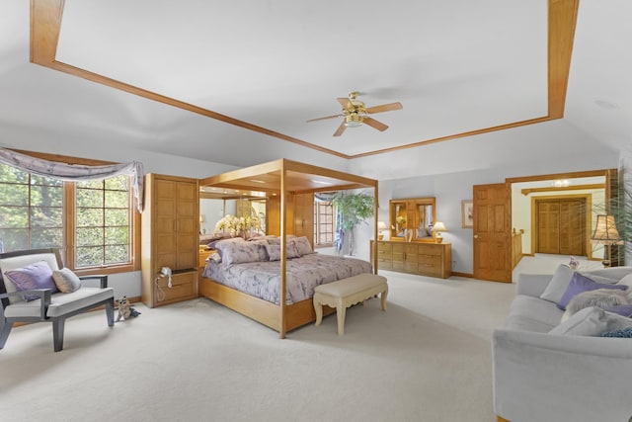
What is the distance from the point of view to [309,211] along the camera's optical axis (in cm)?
702

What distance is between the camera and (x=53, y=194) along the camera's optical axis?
389 cm

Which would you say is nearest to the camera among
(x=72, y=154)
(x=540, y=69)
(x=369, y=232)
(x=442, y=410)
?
(x=442, y=410)

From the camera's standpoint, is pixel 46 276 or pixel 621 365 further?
pixel 46 276

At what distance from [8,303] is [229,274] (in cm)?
227

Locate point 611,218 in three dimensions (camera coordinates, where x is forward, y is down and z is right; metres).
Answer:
(3.62, 0.10, 3.80)

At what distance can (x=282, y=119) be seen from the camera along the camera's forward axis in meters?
4.48

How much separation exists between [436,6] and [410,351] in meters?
3.05

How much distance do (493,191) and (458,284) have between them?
81.2 inches

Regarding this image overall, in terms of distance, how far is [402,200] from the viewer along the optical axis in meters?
7.16

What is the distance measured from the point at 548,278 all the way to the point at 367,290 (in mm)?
2009

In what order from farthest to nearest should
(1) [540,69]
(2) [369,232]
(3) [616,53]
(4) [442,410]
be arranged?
1. (2) [369,232]
2. (1) [540,69]
3. (3) [616,53]
4. (4) [442,410]

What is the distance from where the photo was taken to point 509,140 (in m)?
5.18

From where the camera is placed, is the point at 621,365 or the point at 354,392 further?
the point at 354,392

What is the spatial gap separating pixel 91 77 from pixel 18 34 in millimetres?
651

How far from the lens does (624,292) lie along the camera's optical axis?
7.52ft

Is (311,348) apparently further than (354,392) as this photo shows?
Yes

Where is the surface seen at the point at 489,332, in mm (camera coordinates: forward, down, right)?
(3217, 1389, 1982)

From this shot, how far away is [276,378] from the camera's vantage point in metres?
2.37

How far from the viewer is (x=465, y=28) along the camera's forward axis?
2.40m

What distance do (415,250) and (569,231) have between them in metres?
6.48

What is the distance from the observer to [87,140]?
13.1 feet

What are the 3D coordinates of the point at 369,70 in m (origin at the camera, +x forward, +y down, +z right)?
(3.10, -1.54, 0.59)
